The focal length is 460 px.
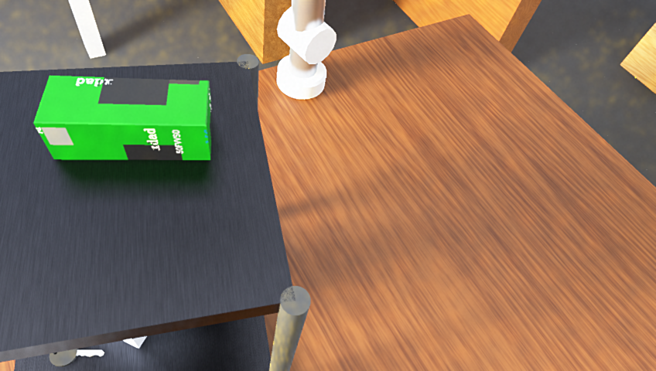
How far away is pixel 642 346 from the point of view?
61.8cm

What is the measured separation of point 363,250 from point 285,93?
0.314m

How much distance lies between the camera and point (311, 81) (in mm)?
768

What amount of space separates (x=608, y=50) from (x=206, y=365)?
232.8cm

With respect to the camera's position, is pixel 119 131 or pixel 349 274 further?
pixel 349 274

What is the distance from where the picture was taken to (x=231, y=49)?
1.769 metres

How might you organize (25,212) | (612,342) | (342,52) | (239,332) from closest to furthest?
1. (25,212)
2. (239,332)
3. (612,342)
4. (342,52)

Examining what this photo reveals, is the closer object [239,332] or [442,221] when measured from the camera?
[239,332]

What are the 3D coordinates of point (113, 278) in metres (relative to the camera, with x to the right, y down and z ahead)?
(-0.132, 0.057, 0.280)

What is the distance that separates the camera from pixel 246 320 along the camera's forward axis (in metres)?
0.545

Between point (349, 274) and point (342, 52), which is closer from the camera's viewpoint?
point (349, 274)

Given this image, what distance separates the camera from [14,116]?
338mm

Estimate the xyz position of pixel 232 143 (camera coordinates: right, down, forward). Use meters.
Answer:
(-0.074, -0.033, 0.352)

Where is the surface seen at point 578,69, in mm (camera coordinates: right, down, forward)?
(1105, -514, 2019)

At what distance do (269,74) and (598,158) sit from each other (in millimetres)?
603

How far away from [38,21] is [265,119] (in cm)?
145.8

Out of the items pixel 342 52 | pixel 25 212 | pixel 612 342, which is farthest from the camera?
pixel 342 52

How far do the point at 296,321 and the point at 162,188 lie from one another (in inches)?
5.17

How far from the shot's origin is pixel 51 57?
1.613 metres

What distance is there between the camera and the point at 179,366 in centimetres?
50.6

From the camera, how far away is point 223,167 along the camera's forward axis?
0.339 m

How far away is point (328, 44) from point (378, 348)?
457 mm

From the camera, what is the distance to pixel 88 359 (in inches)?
19.57
